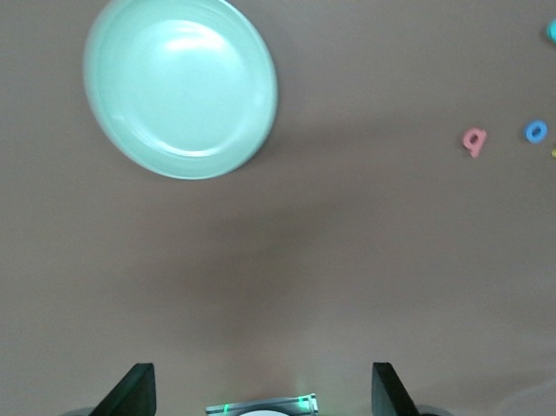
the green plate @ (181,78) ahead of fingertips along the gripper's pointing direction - 264 mm
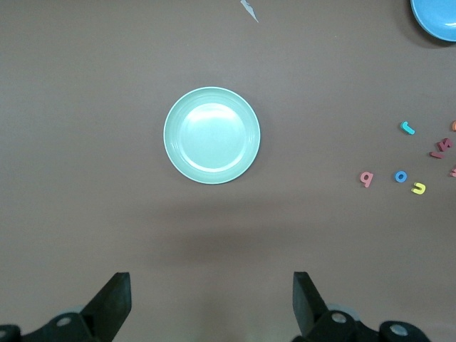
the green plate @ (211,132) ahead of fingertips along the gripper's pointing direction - 432 mm
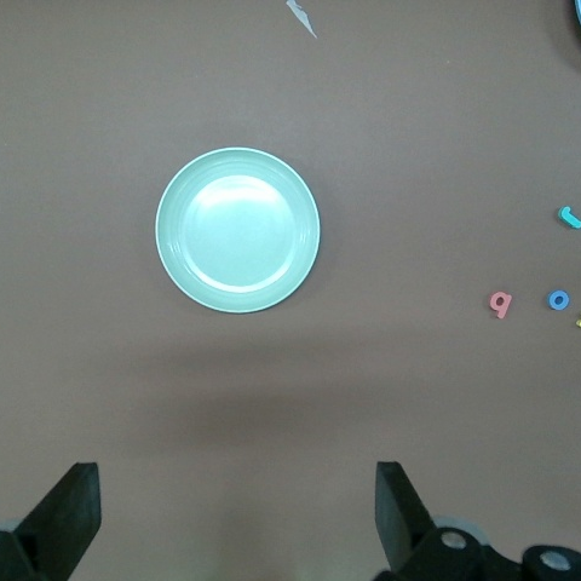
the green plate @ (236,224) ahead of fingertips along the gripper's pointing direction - 432 mm
